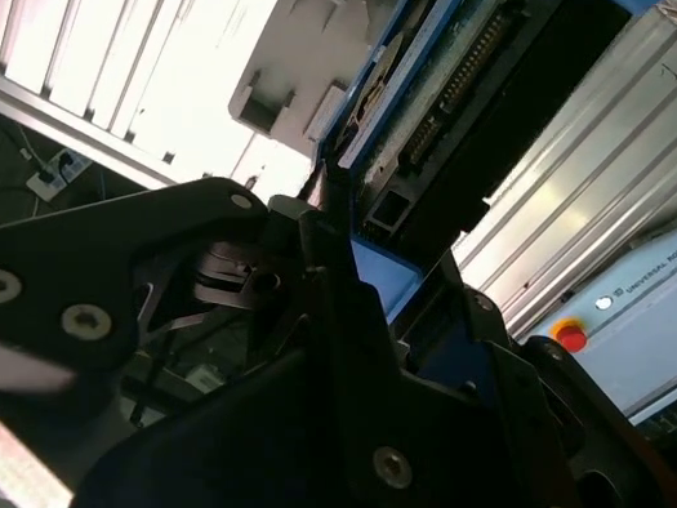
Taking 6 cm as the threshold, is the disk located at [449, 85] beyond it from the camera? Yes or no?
Yes.

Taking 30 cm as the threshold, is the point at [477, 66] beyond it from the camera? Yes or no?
No.

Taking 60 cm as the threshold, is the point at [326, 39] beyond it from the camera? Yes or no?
No.

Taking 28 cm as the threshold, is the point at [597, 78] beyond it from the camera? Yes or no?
Yes.

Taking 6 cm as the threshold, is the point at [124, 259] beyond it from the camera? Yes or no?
Yes.

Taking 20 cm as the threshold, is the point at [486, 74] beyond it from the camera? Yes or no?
No.

